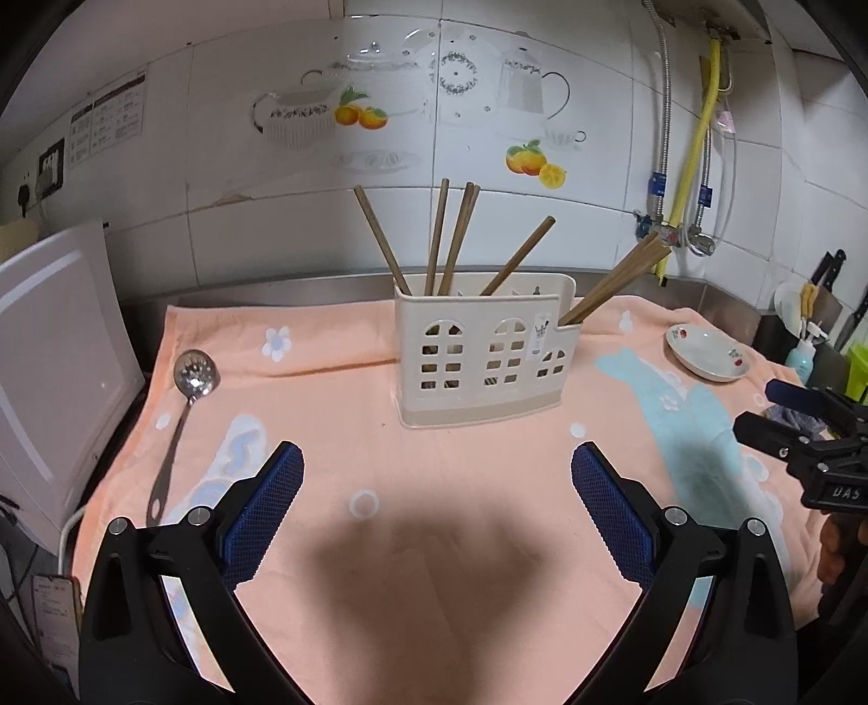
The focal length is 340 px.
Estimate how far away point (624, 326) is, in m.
0.536
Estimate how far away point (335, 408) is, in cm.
35.6
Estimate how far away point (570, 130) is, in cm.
38.3
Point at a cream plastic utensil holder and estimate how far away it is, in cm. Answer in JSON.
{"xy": [477, 358], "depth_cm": 30.8}
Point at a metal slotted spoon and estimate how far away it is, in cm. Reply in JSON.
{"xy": [197, 375], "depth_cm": 34.3}
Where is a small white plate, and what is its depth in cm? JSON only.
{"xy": [703, 351], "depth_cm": 48.9}
